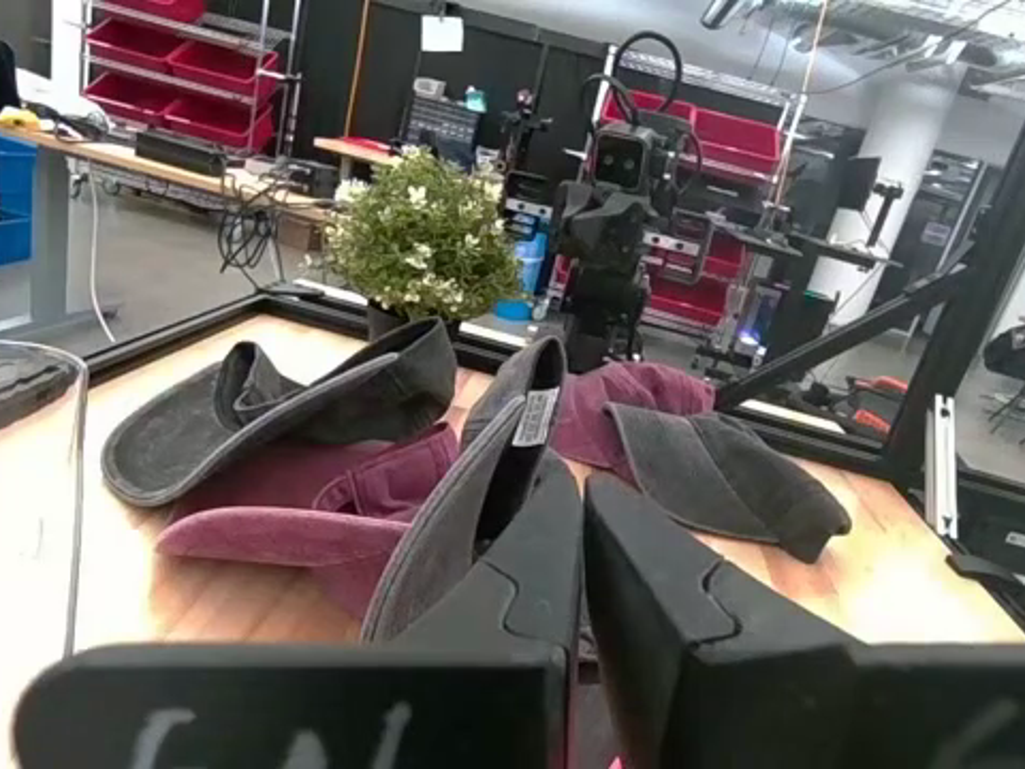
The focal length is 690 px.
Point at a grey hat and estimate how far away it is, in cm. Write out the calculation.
Location: (231, 409)
Edges: (106, 449), (454, 356)
Apparent span = √((454 − 106)² + (449 − 356)²) = 360 px
True span ≈ 22.7 cm
Distance from the camera = focal length × true span / apparent span = 690 × 22.7 / 360 = 43.5 cm
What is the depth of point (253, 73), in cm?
461.0
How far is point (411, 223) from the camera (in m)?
0.573
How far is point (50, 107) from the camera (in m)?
2.203
